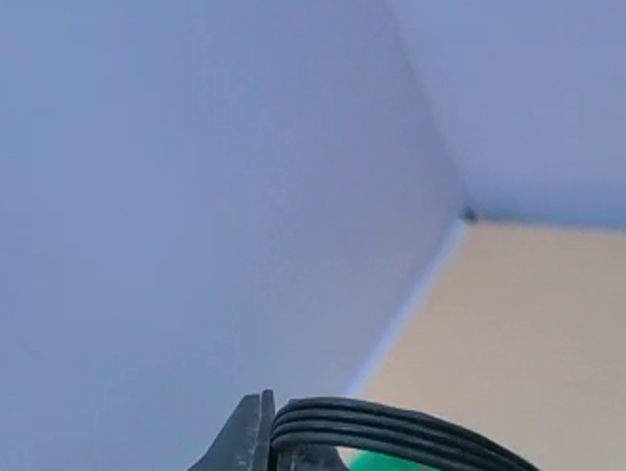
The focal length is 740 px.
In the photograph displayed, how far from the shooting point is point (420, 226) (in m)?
0.927

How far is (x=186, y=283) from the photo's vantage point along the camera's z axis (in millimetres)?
674

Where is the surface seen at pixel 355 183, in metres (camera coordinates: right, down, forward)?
(0.047, -0.056, 0.833)

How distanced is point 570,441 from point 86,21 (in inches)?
21.58

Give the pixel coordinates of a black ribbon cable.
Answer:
(458, 468)

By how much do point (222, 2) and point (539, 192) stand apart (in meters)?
0.450

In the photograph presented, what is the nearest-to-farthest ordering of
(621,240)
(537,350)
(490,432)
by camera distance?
1. (490,432)
2. (537,350)
3. (621,240)

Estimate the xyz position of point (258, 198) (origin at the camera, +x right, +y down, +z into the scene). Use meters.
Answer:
(-0.052, -0.034, 0.731)

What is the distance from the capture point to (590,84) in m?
0.778

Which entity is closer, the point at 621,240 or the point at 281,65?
the point at 281,65

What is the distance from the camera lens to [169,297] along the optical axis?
26.09 inches

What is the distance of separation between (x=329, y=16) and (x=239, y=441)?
71.7 cm

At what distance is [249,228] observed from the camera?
0.725 meters

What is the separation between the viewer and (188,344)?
680 mm

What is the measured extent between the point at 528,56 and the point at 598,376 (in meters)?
0.338

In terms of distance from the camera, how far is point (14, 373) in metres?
0.561

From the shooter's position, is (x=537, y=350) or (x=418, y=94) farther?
(x=418, y=94)

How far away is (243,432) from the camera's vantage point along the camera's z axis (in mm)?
116
